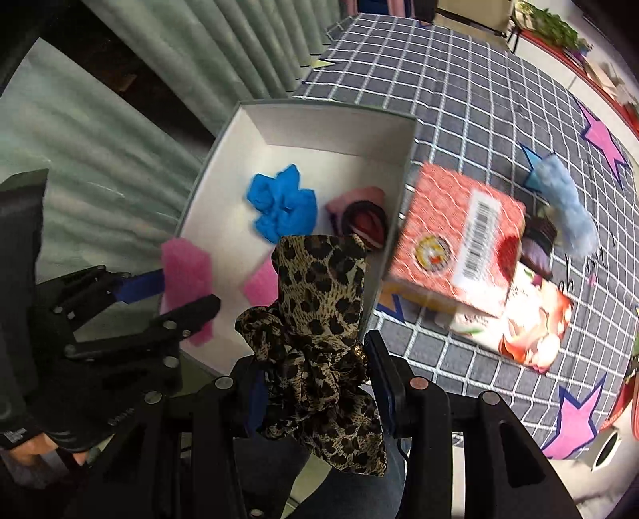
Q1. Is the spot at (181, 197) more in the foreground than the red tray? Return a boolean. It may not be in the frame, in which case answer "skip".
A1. skip

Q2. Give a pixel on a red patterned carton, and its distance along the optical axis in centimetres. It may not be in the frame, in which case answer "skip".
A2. (459, 247), 12.3 cm

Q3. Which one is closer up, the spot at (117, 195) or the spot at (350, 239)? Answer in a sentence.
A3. The nearer one is the spot at (350, 239).

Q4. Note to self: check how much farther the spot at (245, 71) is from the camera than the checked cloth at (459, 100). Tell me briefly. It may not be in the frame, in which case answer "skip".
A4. 38.4 cm behind.

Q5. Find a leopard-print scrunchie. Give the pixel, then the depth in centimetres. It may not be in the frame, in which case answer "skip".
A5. (320, 319), 9.0 cm

